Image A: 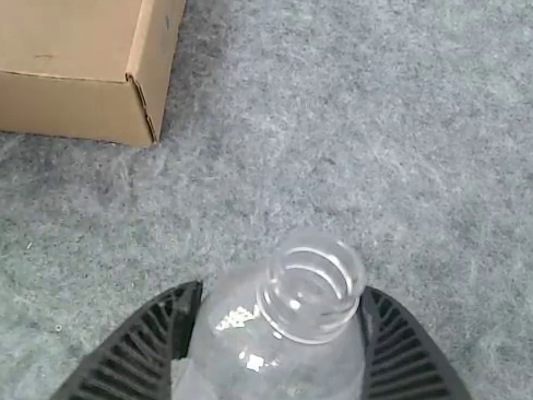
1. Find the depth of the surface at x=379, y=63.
around 24.1 cm
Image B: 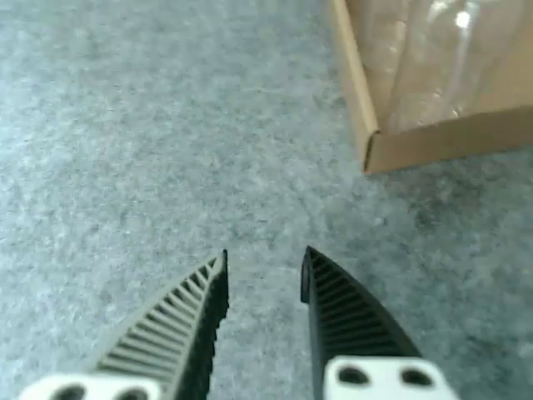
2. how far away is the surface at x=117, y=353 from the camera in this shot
around 8.3 cm
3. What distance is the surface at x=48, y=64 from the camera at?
around 24.4 cm
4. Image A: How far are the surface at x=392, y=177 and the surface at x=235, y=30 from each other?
around 10.3 cm
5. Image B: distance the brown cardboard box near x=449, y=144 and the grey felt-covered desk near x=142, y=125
around 17.0 cm
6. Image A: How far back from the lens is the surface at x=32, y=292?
around 19.3 cm
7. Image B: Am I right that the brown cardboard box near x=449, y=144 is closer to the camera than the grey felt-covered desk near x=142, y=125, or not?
yes
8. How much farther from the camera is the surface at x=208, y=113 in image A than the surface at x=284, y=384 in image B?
3.2 cm
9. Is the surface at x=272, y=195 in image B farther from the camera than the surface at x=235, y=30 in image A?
no
